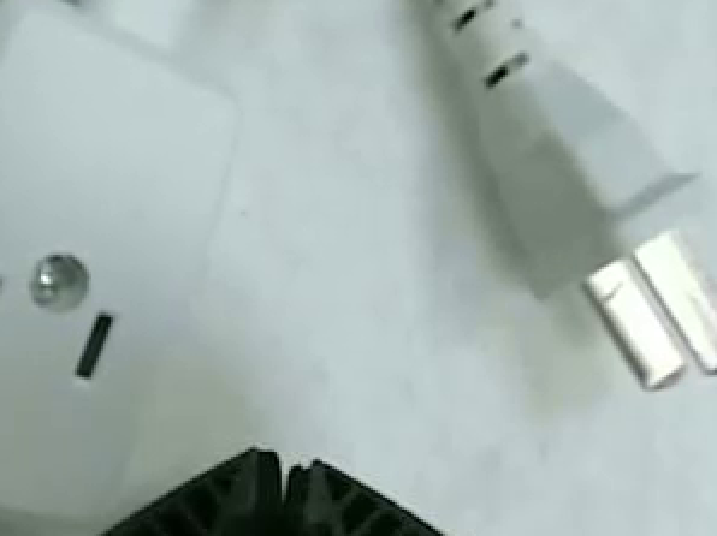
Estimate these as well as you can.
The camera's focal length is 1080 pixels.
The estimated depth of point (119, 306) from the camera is 11 cm.
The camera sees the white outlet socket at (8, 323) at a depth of 10 cm.
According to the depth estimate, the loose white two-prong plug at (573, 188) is 11 cm from the camera.
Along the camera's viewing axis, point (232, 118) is 11 cm out.
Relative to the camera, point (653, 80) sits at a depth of 13 cm.
